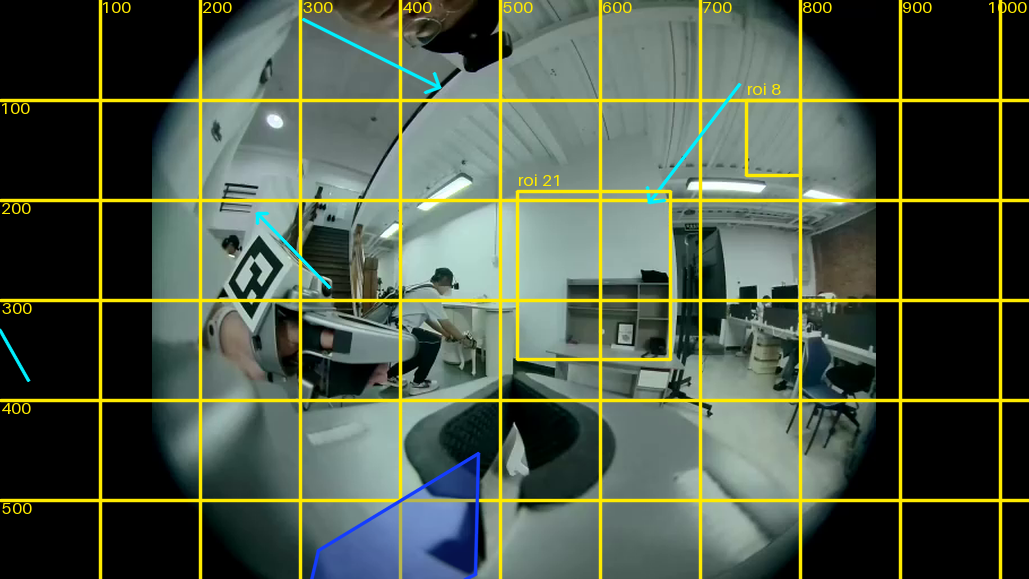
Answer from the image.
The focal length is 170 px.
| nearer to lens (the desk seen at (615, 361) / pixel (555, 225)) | the desk seen at (615, 361) |
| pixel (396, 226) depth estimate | 3.12 m |
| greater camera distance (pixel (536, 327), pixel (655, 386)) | pixel (536, 327) |
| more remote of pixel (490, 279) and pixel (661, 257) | pixel (490, 279) |
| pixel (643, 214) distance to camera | 1.27 m |
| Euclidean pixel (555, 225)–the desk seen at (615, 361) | 1.43 m |
